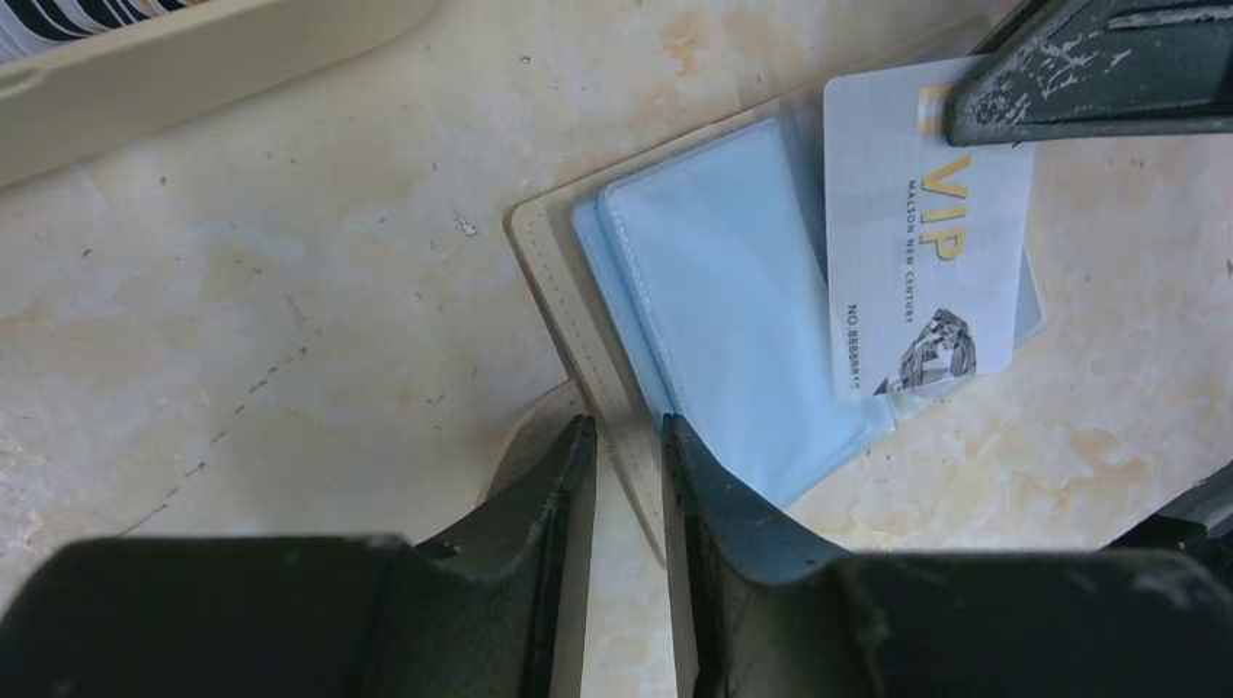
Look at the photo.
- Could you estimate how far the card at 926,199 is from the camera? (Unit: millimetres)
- About 160 mm.
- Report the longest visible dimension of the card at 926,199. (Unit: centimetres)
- Roughly 8.6 cm at its longest.
